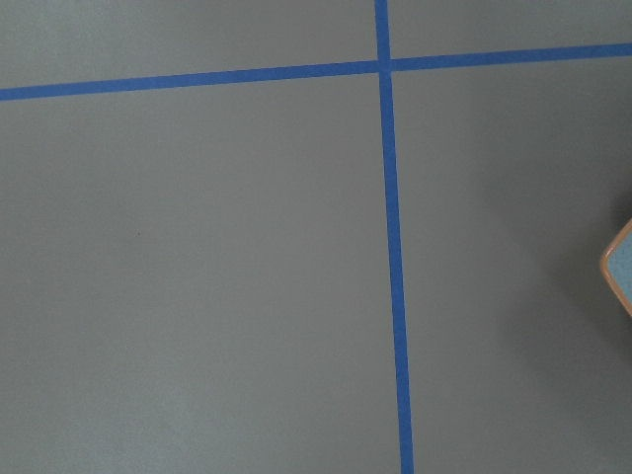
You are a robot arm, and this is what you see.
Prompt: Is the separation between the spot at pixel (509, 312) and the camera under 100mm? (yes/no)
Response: No.

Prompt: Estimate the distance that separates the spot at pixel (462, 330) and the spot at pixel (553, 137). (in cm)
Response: Approximately 16.7cm.

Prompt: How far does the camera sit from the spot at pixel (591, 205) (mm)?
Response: I'd estimate 358mm.

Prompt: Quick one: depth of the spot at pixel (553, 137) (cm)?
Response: I'd estimate 35.9cm.

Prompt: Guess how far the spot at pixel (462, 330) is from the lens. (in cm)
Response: It's about 36.4cm away.

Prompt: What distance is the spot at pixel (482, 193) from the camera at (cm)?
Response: Maybe 36.2cm.

